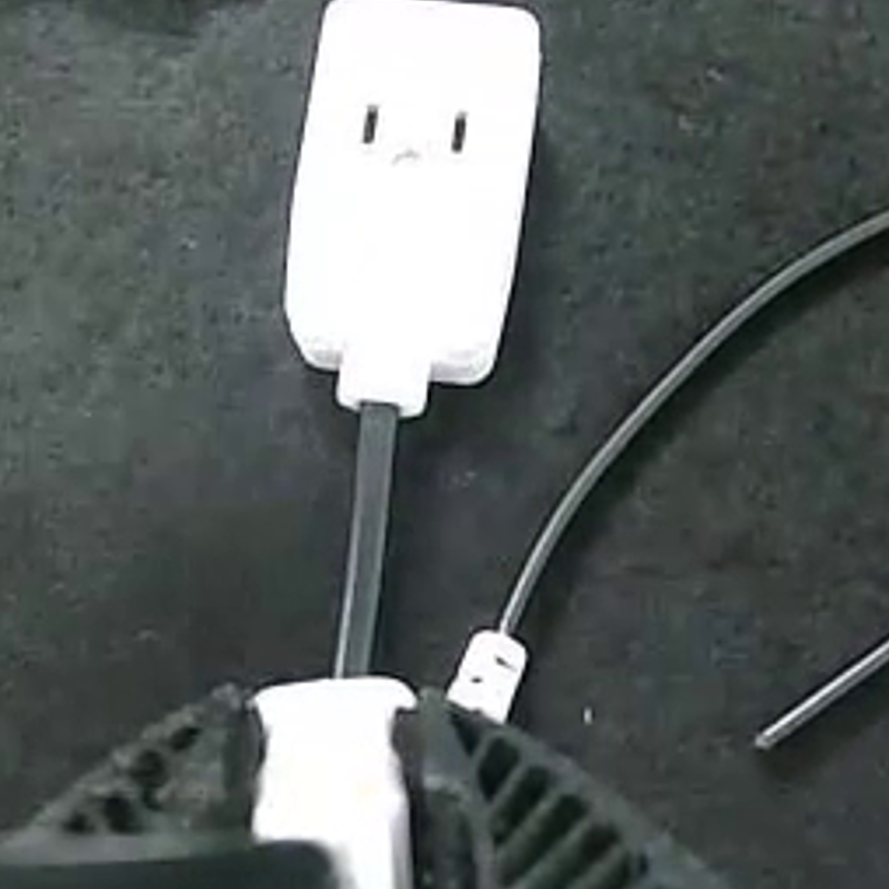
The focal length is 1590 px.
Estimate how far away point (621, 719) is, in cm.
20.3
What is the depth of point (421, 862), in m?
0.124
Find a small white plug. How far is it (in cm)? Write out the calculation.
Location: (425, 85)
Endpoints: (384, 401), (434, 2)
Span in pixels = √((434 - 384)² + (401 - 2)²) = 402 px
Real span ≈ 5.5 cm
Distance = focal length · real span / span in pixels = 1590 · 5.5 / 402 = 21.8 cm
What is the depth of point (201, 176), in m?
0.228
